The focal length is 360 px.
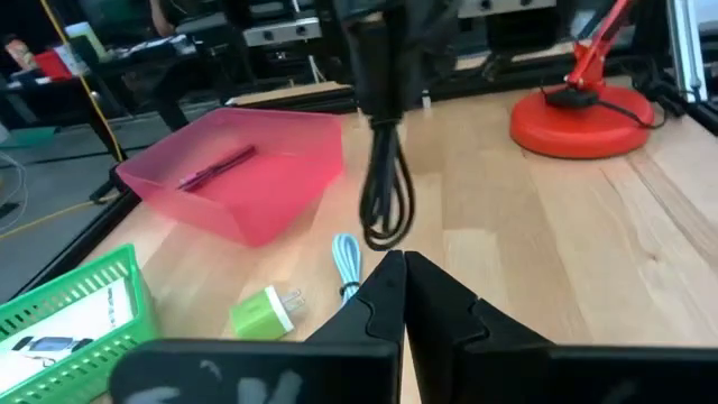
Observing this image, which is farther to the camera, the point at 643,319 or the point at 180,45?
the point at 180,45

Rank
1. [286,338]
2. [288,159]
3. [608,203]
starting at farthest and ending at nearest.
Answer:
[288,159], [608,203], [286,338]

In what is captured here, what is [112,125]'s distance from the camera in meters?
3.53

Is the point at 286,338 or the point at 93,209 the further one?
the point at 93,209

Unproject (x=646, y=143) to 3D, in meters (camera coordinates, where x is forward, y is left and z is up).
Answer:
(0.391, -0.311, 0.069)

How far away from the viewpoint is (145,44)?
192.6cm

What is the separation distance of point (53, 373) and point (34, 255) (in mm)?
2485

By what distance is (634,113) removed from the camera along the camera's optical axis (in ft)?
1.22

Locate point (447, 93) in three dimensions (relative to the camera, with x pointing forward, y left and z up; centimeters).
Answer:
(57.6, -13.6, 17.8)

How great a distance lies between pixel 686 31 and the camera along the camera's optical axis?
1.429ft

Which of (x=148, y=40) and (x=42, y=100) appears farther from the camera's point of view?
(x=42, y=100)

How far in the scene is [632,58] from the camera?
48.2 cm

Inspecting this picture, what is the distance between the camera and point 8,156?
3.58 metres

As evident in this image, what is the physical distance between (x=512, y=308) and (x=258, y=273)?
230mm

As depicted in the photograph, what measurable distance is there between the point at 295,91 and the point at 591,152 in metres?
0.56

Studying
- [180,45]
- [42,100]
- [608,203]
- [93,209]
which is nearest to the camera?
[608,203]

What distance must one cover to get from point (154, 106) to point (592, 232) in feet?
8.83

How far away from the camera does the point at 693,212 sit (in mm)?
304

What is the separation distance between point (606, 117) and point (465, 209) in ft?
0.63

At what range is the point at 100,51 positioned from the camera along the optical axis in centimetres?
189.9

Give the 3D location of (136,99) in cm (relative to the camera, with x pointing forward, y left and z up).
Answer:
(353.2, 221.3, 104.7)

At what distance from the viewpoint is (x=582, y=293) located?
26.7 cm

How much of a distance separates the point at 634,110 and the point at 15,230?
10.645 ft
